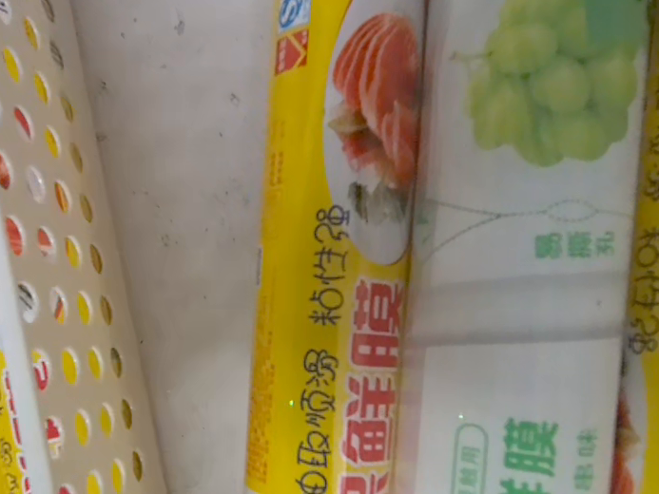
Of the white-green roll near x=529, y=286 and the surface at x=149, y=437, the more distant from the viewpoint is the surface at x=149, y=437.
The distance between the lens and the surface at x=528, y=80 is 15.4 cm.
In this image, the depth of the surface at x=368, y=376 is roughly 16.3 cm.
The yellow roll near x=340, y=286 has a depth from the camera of 16.1 cm.
